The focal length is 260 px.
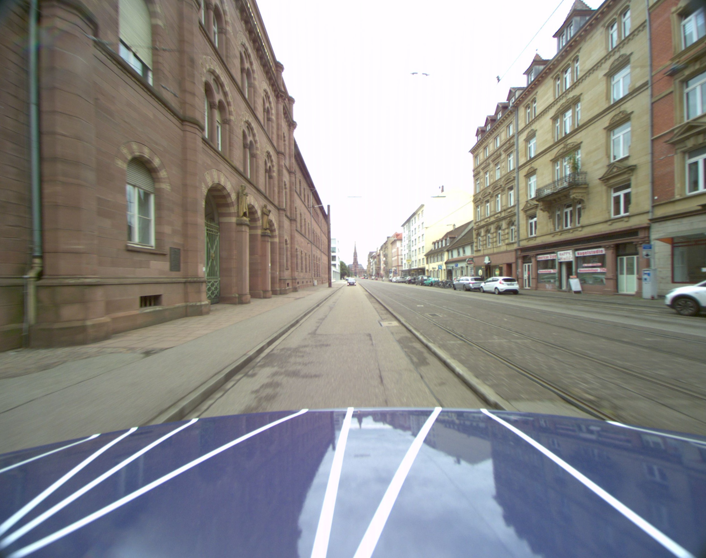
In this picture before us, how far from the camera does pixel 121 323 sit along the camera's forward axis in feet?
22.3

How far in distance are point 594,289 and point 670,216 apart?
5960 millimetres

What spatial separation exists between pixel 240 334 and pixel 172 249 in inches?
174

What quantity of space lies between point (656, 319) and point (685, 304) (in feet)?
6.21

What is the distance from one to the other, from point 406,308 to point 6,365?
1150cm

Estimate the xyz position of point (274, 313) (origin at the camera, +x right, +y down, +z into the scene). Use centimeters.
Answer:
(-355, 152, 1158)

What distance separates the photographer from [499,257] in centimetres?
2906

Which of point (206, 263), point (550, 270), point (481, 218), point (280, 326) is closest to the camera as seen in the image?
point (280, 326)

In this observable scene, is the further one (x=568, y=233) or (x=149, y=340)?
(x=568, y=233)

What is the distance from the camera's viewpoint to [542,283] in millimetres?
22826

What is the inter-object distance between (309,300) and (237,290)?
5.20 meters

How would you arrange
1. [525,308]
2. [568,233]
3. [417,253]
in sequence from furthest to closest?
[417,253] > [568,233] > [525,308]

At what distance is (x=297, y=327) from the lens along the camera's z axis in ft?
29.2

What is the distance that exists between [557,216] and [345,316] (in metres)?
20.8

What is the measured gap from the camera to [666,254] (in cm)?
1367

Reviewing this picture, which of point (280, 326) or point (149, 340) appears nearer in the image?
point (149, 340)

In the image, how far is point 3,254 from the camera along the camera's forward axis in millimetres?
5086

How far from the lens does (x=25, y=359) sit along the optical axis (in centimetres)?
502

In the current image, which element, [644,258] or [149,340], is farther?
[644,258]

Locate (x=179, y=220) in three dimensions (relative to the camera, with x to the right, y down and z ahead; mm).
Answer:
(-6321, -2123, 9382)

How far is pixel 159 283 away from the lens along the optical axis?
8360mm

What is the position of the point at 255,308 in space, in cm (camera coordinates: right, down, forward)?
(-516, 152, 1356)

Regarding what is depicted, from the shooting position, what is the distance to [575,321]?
320 inches
